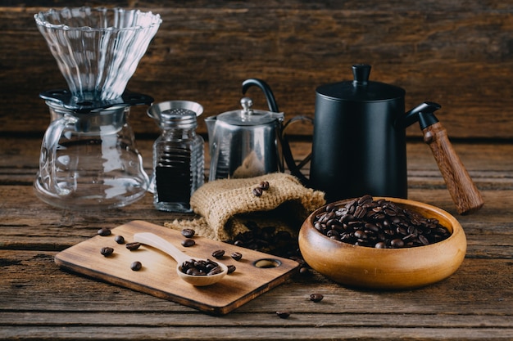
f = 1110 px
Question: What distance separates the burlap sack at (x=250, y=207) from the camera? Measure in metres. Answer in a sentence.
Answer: The distance between the lens and the burlap sack at (x=250, y=207) is 1.102 m.

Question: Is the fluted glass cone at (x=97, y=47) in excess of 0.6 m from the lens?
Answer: yep

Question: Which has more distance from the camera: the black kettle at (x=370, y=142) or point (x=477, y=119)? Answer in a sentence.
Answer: Of point (x=477, y=119) and the black kettle at (x=370, y=142), the one farther from the camera is point (x=477, y=119).

